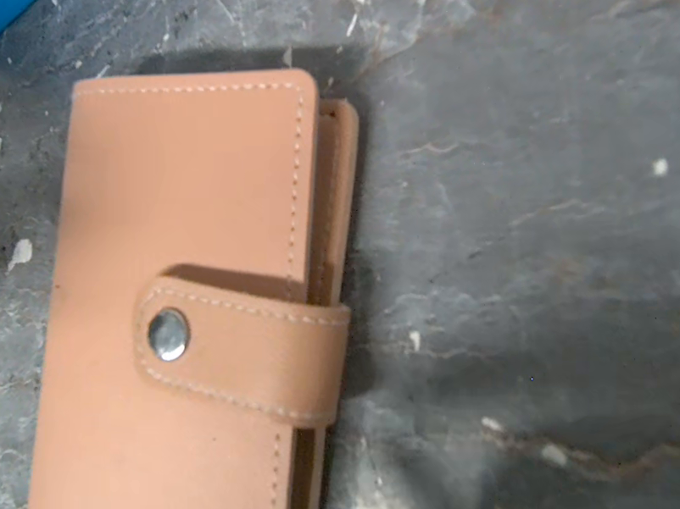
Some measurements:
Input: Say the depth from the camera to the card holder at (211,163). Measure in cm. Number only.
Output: 12.2
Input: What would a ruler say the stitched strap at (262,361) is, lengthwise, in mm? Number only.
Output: 44
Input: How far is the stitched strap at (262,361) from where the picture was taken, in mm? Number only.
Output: 109
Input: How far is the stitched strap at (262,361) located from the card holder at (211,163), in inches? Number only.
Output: 1.6
